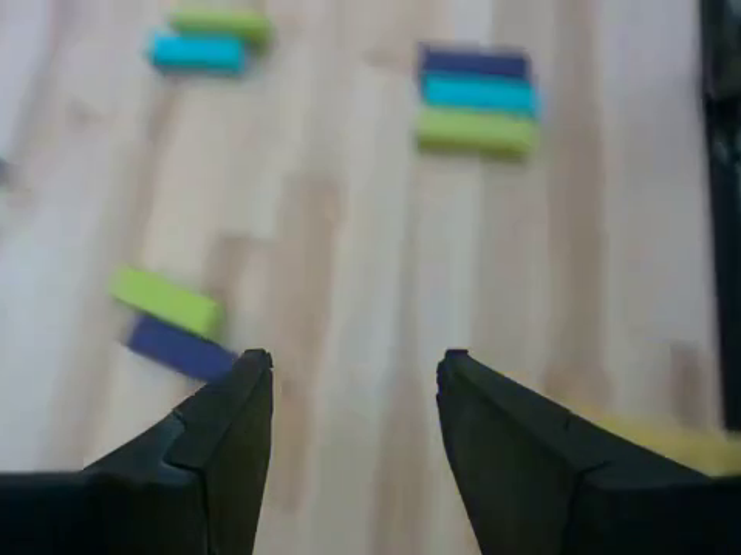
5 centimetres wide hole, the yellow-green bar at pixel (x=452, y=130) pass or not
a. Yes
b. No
a
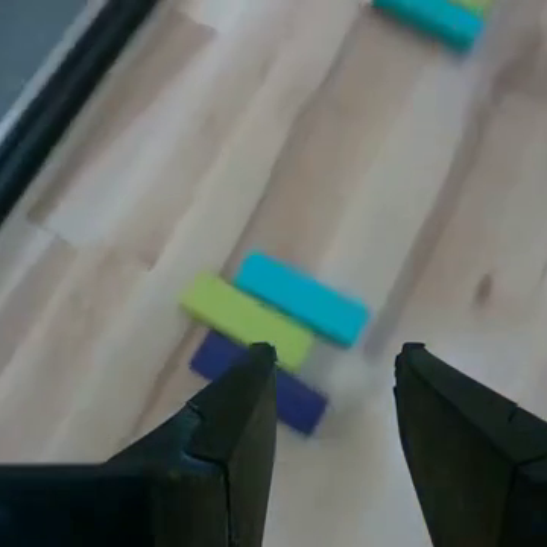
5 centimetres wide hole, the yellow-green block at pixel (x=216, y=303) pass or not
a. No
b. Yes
b
